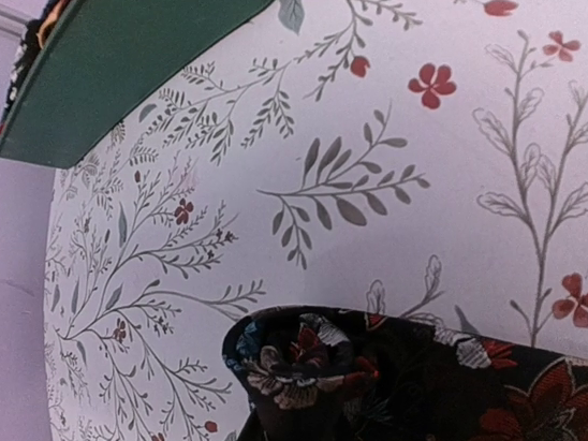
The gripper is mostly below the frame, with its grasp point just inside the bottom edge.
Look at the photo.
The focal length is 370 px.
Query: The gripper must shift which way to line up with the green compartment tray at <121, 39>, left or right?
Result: left
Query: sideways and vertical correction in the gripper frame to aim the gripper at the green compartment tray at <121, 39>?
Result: 9.6 cm to the left and 11.4 cm up
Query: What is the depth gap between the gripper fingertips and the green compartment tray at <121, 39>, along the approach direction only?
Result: 13.0 cm
